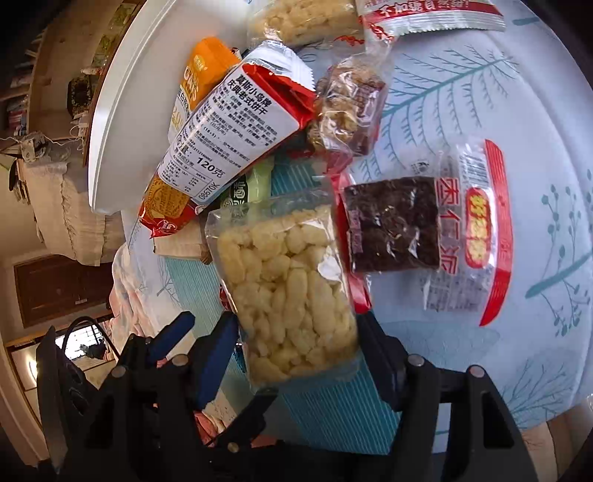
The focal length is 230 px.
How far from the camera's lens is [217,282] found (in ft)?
0.64

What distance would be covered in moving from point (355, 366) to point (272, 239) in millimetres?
76

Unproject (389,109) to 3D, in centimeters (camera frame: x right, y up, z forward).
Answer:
(4.7, 7.5, 9.2)

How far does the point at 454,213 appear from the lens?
0.240 ft

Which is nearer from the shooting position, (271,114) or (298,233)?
(271,114)

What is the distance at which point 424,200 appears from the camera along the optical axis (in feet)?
0.26

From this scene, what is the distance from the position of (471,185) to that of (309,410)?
202mm

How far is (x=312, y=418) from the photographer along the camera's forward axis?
0.549 feet

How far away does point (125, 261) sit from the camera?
80.8cm

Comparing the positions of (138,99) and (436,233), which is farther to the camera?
(138,99)

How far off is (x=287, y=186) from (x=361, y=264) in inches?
2.76

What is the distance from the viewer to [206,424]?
2.160 ft

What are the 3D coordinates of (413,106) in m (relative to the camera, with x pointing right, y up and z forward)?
(0.059, 0.075, 0.085)

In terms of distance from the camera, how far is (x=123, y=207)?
24.1 centimetres

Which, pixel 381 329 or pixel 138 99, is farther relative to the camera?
pixel 138 99

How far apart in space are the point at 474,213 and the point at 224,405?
13.75 inches

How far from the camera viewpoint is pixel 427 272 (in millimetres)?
89

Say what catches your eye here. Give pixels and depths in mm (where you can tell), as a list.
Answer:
- orange pack (200, 82): 103 mm
- tree-print cloth (500, 130)
- dark date cake pack (393, 226): 86 mm
- walnut bar (348, 111): 77 mm
